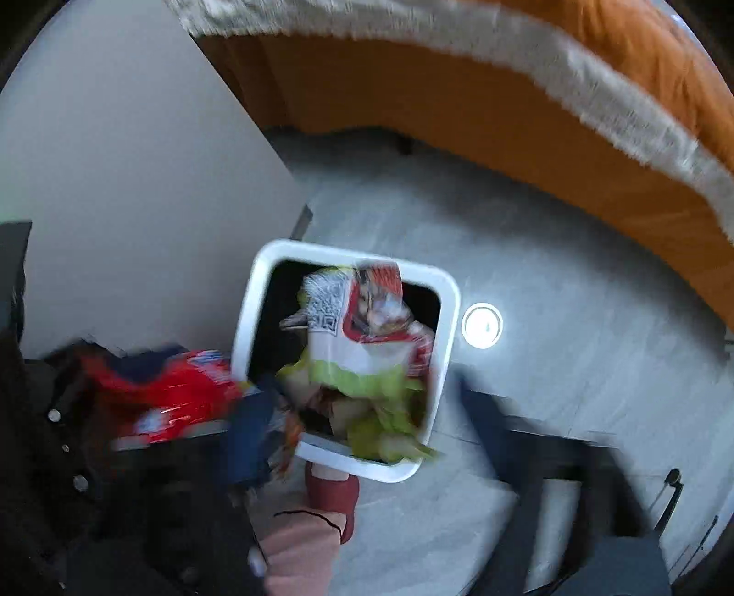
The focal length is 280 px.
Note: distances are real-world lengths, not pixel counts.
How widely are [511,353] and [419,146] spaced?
50.5 cm

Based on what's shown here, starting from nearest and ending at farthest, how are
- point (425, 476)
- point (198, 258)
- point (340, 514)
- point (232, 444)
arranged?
1. point (232, 444)
2. point (198, 258)
3. point (340, 514)
4. point (425, 476)

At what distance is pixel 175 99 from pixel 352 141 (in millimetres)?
517

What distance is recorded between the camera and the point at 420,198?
0.572 metres

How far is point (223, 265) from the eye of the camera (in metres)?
0.360

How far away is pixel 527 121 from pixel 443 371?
344 millimetres

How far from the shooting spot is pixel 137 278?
0.727 ft

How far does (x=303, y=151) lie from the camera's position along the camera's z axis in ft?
2.101

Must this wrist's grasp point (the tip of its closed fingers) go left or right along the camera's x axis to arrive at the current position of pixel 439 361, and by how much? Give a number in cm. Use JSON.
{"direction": "right", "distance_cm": 6.5}

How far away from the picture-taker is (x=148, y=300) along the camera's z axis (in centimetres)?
24.5

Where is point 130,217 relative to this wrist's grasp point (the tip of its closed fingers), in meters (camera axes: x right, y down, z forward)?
(-0.221, -0.115, 0.059)

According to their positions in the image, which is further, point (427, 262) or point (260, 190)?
point (427, 262)

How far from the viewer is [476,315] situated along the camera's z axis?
0.520 m

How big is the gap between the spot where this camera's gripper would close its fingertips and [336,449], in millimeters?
161

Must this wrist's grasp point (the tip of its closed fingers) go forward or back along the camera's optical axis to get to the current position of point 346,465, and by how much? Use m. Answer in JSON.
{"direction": "forward", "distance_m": 0.108}

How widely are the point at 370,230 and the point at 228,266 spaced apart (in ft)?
1.013

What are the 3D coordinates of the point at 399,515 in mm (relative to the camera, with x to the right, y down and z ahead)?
(75, 460, 475)

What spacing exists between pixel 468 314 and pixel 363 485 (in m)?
0.414

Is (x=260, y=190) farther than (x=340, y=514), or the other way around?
(x=340, y=514)

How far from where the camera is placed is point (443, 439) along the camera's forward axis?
1.613ft

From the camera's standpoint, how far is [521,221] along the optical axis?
0.528 metres

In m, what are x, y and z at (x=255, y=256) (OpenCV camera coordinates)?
(-0.176, -0.072, 0.430)

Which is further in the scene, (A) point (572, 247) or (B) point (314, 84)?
(A) point (572, 247)

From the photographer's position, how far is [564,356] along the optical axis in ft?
1.556

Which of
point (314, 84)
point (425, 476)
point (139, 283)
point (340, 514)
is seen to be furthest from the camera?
point (425, 476)

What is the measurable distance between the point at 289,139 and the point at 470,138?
49.8cm

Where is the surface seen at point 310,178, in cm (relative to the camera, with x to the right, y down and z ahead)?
(-12.9, -29.3, 62.2)
